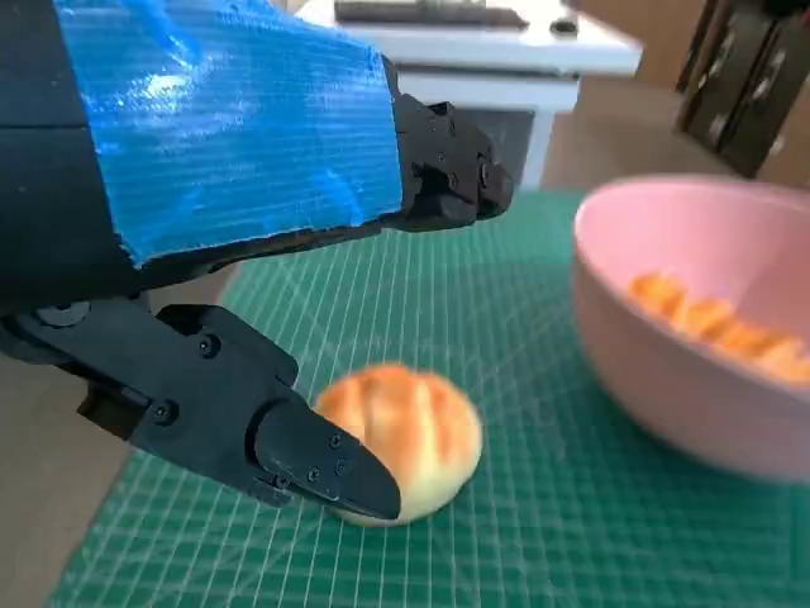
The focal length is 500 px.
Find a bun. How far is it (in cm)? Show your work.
Pixel: (408, 437)
Endpoints: (387, 363), (418, 517)
Size in pixels = sqrt((418 - 387)^2 + (517 - 363)^2) = 157 px
Real size ≈ 7.0 cm
Distance = focal length * real size / size in pixels = 500 * 7.0 / 157 = 22.3 cm
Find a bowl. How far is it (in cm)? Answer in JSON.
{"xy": [684, 342], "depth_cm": 18.5}
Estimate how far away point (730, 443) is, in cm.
20.2
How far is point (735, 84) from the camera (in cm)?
237.3
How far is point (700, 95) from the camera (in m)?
2.66
